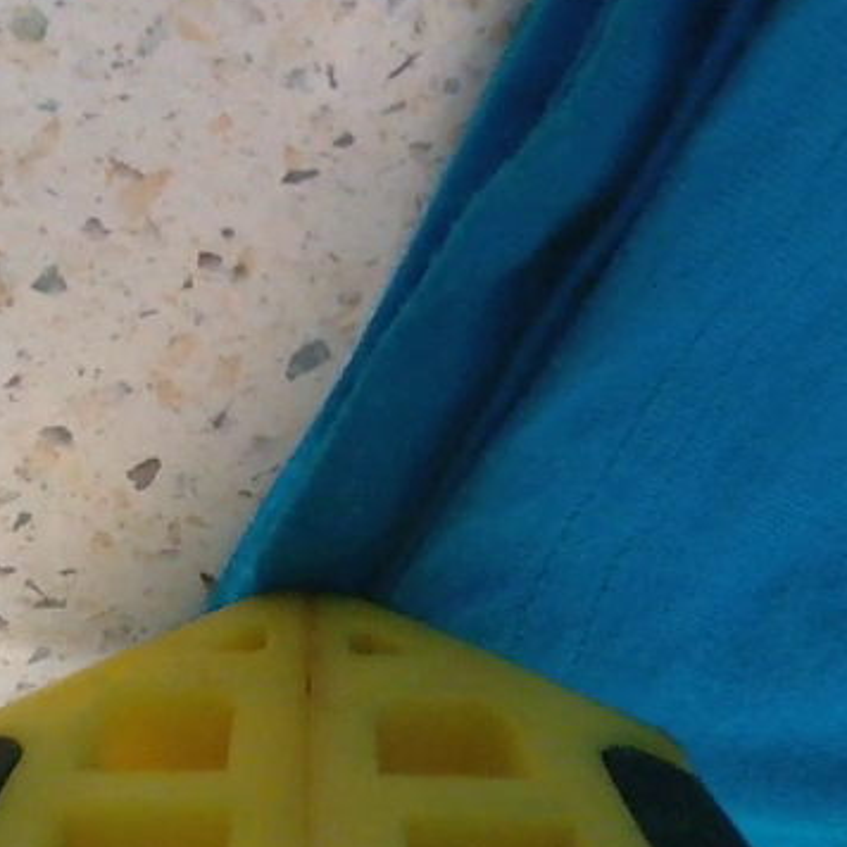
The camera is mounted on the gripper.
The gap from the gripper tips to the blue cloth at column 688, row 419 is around 4 centimeters.
